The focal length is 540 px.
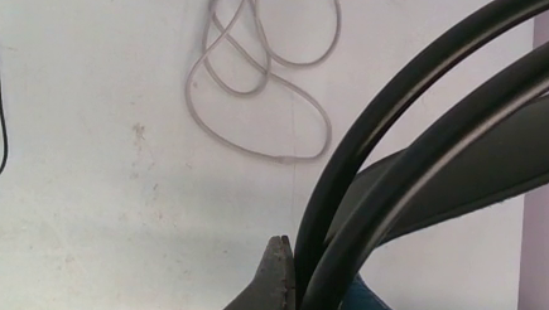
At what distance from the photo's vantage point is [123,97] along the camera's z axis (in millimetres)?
491

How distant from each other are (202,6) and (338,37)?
0.170 m

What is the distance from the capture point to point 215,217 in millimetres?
529

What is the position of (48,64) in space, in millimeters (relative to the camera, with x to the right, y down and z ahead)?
(-181, -72, 460)

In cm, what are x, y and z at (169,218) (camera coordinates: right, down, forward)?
(-9.4, 5.9, 50.4)

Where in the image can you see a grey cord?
(268, 72)

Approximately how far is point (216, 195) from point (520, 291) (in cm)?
57.2

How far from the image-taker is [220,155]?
538mm

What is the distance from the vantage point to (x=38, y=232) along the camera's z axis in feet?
1.463

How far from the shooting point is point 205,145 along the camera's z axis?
1.737 ft

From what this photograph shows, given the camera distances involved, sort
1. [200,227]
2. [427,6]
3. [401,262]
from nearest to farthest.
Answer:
1. [200,227]
2. [401,262]
3. [427,6]

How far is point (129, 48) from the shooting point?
49.7cm

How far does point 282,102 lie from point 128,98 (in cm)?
16.2

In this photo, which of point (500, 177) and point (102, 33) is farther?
point (102, 33)

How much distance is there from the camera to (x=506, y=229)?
780mm

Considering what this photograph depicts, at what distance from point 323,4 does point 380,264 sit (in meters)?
0.310

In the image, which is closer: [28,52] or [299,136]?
[28,52]

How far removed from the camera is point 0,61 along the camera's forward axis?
0.442 meters
